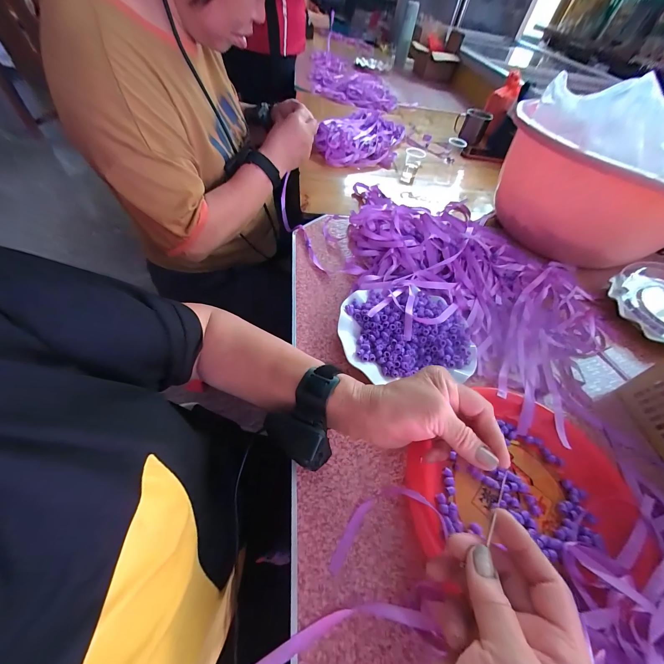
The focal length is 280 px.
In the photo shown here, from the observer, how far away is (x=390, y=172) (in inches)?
29.28

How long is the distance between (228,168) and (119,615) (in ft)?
1.890

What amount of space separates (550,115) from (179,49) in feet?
1.889

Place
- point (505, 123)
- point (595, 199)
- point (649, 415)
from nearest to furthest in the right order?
1. point (649, 415)
2. point (595, 199)
3. point (505, 123)

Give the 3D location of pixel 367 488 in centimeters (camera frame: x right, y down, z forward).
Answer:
(3.6, 15.9, 28.3)

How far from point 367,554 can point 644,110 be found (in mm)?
632

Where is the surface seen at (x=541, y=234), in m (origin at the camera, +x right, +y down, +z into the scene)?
(0.412, -0.192, 0.550)

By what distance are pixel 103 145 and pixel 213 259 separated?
24.9cm

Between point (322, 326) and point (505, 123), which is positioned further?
point (505, 123)

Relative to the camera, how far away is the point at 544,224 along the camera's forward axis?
535mm

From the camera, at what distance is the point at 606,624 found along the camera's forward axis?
219 mm

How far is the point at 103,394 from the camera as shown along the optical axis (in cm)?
20.8

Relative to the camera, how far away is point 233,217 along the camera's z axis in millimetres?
464

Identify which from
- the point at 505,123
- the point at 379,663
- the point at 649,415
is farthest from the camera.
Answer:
the point at 505,123

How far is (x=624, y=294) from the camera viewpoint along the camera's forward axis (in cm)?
49.7

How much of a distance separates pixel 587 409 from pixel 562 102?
464mm

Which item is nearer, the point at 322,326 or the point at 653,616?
the point at 653,616

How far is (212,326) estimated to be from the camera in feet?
1.052

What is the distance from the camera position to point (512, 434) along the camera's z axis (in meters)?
0.327

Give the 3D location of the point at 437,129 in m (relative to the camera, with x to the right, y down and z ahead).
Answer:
(0.410, -0.787, 1.083)

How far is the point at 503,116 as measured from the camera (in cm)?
94.1

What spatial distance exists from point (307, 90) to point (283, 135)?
0.848 metres

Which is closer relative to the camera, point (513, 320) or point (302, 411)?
point (302, 411)
